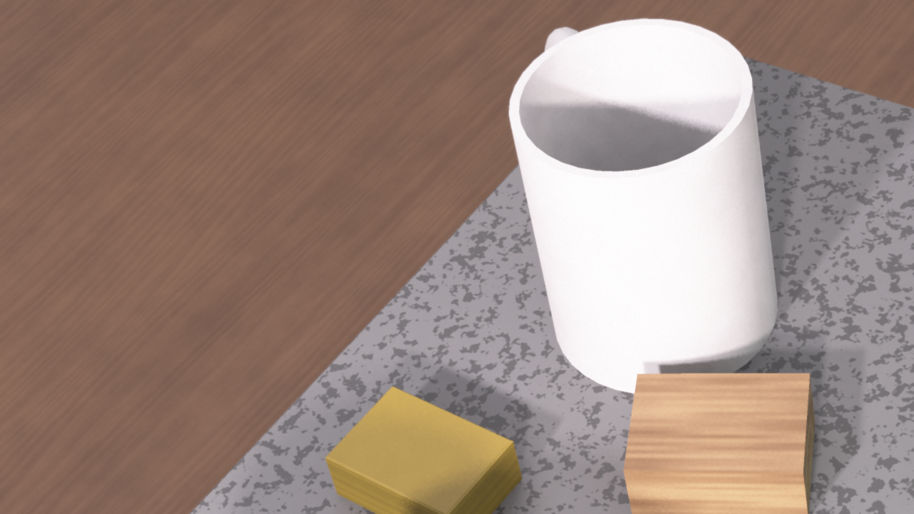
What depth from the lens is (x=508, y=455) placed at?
2.231 ft

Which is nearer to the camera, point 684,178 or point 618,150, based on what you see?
point 684,178

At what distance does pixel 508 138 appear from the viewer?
206.0cm

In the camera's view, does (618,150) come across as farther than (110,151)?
No

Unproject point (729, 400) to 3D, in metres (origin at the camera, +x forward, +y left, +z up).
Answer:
(0.671, -0.082, -0.043)

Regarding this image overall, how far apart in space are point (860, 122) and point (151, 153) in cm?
142.5

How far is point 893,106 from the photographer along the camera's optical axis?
78.5cm

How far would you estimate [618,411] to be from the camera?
0.705m

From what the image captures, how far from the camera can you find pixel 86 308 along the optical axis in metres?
1.997

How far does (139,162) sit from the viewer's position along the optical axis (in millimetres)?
2131

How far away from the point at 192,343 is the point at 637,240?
51.66 inches

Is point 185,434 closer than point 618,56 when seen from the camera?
No

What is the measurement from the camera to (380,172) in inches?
81.02

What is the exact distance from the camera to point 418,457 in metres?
0.681

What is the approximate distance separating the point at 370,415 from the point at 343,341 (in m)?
1.213

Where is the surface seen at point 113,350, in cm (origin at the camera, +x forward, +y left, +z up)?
(195.1, 29.9, -8.2)

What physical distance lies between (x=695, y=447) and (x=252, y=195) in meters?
1.434
